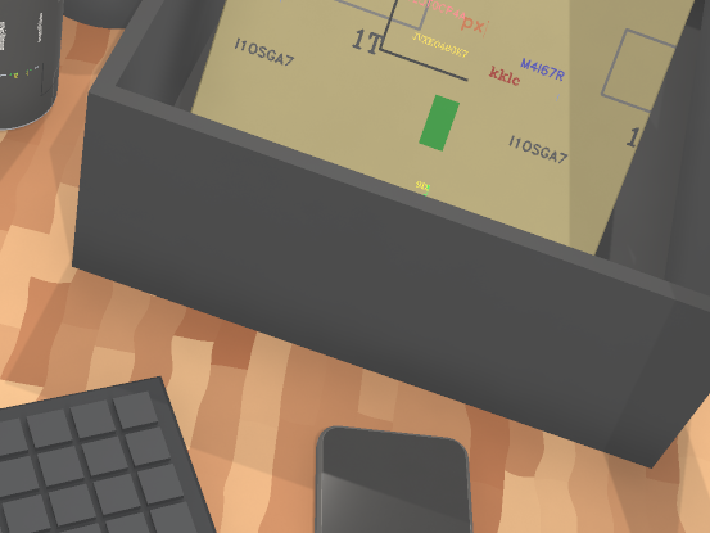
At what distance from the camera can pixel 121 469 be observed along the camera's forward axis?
23.18 inches

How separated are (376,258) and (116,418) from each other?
13.4 cm

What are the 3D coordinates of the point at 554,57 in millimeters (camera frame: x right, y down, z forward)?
(98, -103, 673)

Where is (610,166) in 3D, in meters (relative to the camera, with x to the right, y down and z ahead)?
(0.128, -0.050, 0.682)

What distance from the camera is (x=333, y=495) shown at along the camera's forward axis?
2.010ft

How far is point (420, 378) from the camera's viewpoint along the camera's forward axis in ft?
2.17

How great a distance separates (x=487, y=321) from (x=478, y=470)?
0.08 metres

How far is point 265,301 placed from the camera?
65.0 centimetres

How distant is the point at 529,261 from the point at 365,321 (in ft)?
0.31

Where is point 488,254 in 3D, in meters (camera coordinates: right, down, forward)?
(0.057, -0.005, 0.587)

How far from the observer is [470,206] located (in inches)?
27.22

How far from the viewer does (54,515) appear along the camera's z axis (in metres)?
0.57

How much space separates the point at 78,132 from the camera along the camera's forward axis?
2.369ft

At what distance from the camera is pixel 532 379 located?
64.2 cm

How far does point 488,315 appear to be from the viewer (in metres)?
0.62
